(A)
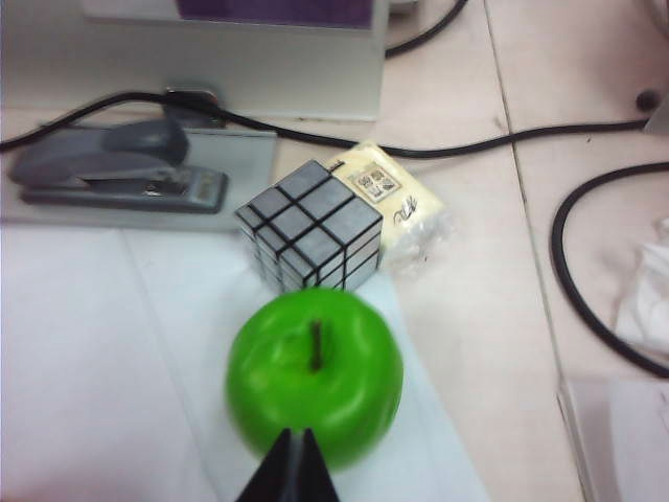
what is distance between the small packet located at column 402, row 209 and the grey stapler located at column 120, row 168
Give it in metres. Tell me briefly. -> About 0.175 metres.
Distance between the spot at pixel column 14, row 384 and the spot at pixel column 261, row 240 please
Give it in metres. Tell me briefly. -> Best guess: 0.157 metres.
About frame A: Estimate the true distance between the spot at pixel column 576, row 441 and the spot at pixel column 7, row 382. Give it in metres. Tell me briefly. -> About 0.304 metres apart.
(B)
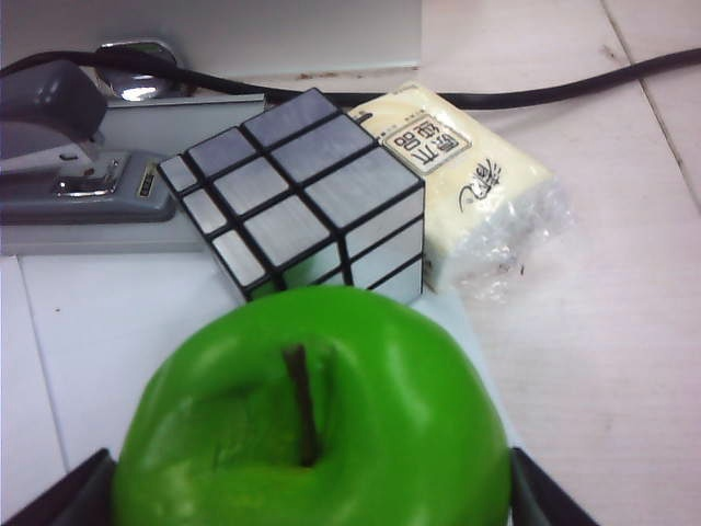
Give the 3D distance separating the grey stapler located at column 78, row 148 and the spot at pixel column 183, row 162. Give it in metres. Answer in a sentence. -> The distance is about 0.065 metres.
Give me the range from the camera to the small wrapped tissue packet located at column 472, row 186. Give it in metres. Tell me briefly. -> 0.169 metres or so.
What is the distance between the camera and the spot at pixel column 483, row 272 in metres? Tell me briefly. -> 0.179 metres, roughly.
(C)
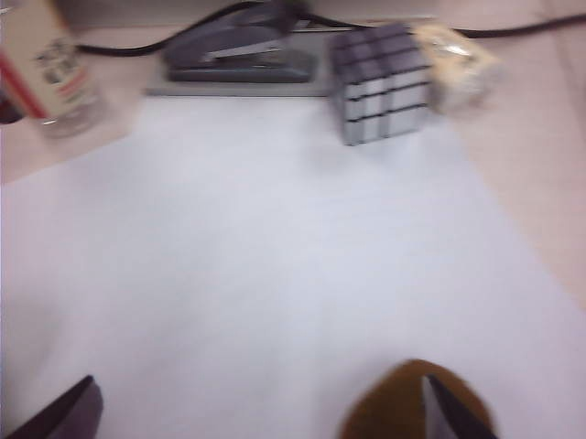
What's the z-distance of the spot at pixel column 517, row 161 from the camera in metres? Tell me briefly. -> Looks like 0.293 metres.
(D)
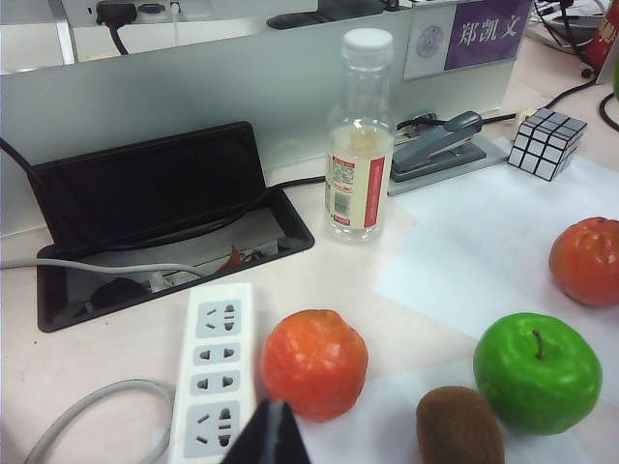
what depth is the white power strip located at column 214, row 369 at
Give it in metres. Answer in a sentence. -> Its depth is about 0.318 metres.
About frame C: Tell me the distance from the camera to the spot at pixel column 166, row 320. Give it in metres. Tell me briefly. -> Around 0.255 metres.
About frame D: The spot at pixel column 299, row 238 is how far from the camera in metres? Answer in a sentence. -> It's roughly 0.471 metres from the lens.
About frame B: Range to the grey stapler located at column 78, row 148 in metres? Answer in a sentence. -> It's roughly 0.185 metres from the lens.
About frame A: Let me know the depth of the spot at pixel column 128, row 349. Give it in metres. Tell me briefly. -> Roughly 0.270 metres from the viewpoint.
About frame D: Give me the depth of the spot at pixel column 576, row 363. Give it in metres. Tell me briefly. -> Maybe 0.285 metres.
